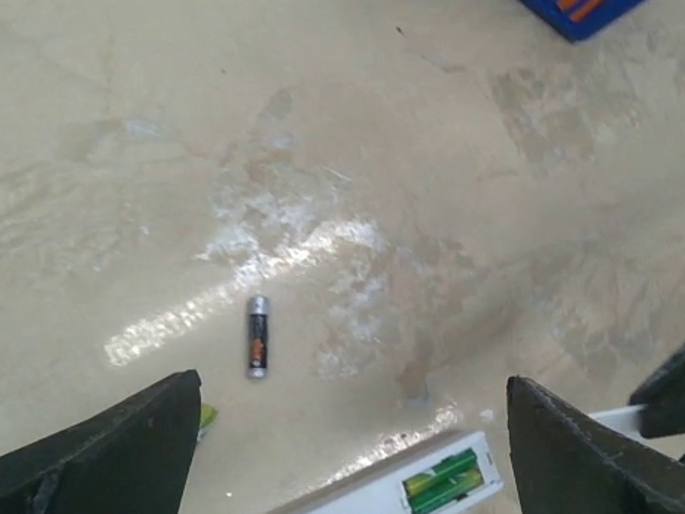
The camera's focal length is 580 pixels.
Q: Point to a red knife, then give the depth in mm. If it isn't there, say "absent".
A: absent
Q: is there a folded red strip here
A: No.
